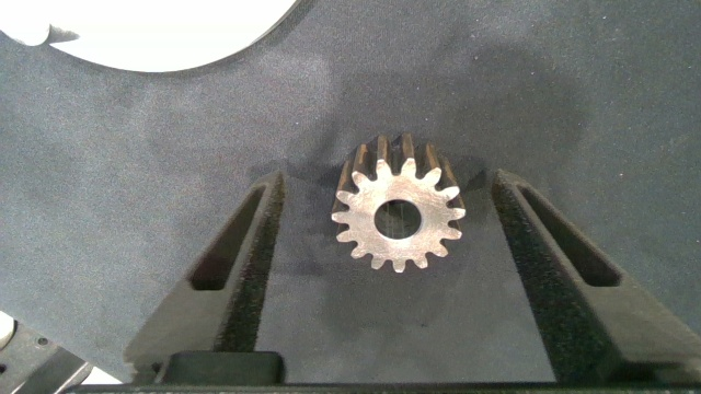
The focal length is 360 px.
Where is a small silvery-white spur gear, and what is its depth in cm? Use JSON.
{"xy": [374, 215], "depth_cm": 11.0}
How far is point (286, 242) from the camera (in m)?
0.152
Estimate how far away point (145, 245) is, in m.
0.159
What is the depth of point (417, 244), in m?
0.115
